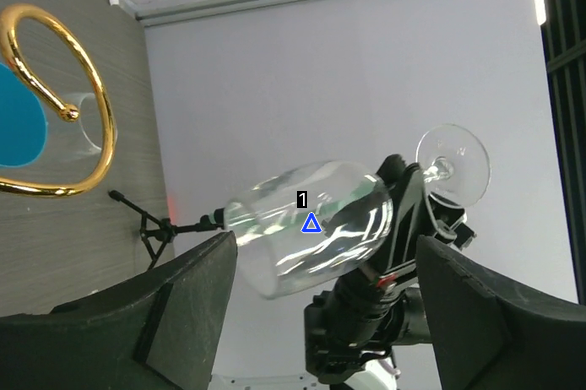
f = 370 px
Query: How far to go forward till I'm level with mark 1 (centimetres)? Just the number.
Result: 2.6
